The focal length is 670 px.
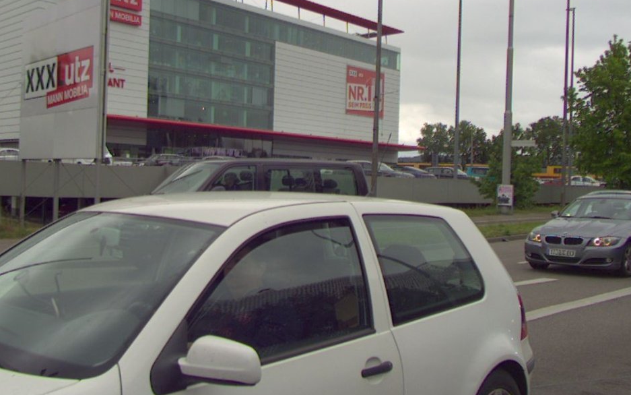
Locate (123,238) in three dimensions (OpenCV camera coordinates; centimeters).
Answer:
(-82, 17, 277)

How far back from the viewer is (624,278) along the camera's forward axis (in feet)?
39.2

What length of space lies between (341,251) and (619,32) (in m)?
45.8

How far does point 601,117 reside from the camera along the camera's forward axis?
44906 mm

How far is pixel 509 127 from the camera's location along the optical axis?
30.0m

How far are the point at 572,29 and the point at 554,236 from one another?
85.7ft

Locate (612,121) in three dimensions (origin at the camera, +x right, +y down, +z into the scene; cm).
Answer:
(1818, -458, 4440)

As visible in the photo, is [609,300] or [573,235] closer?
[609,300]

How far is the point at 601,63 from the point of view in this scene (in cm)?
4512

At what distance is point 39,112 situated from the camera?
18.5 metres

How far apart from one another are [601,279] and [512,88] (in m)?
19.4

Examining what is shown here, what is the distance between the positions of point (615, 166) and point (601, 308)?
128 ft

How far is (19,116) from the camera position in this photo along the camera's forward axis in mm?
19472

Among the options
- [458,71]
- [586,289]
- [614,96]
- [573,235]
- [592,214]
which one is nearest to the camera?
[586,289]

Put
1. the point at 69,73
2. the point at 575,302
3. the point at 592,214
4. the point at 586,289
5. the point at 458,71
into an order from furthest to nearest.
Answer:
the point at 458,71, the point at 69,73, the point at 592,214, the point at 586,289, the point at 575,302

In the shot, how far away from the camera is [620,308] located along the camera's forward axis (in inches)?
350

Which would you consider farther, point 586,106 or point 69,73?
point 586,106

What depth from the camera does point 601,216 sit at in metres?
13.2

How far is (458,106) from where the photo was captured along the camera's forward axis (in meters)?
39.2

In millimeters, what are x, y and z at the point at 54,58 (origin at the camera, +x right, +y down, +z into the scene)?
(-7315, -3741, 17868)

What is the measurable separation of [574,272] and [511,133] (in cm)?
1803

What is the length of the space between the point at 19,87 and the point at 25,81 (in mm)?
375

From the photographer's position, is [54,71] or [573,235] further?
[54,71]
